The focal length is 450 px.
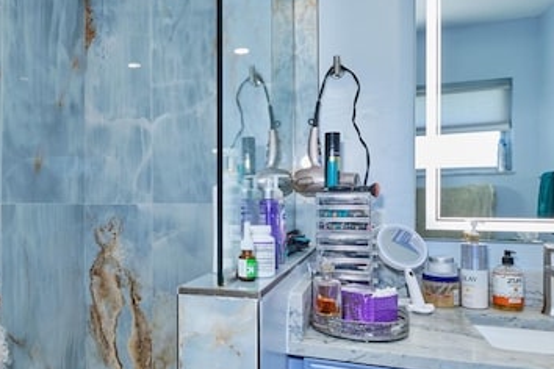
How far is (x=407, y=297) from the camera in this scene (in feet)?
5.03

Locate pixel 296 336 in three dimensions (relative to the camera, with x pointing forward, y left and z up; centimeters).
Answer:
(109, -4, -37)

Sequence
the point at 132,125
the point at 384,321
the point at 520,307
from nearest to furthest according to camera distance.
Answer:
the point at 384,321 → the point at 520,307 → the point at 132,125

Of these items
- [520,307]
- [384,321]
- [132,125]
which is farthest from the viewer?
[132,125]

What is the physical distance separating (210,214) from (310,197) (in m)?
0.37

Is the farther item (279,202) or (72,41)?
(72,41)

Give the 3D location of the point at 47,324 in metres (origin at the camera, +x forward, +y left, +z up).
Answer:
(1.46, 0.82, -0.50)

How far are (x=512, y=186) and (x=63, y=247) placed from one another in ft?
5.06

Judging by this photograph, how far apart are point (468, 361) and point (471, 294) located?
1.62 ft

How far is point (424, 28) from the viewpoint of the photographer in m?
1.61

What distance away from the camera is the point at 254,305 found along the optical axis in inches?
33.2

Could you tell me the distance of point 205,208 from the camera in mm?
1641

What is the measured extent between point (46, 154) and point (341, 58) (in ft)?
3.63

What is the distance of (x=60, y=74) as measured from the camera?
1.59 m

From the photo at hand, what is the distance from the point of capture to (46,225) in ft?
4.88

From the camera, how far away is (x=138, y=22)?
5.69ft

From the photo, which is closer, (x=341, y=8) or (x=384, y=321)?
(x=384, y=321)

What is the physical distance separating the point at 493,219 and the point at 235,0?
106 centimetres

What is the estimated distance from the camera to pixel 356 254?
4.53ft

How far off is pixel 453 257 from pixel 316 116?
65cm

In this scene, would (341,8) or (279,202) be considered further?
(341,8)

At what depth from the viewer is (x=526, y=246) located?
60.4 inches

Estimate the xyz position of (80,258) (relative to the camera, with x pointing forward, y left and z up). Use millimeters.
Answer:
(1681, 793, -299)
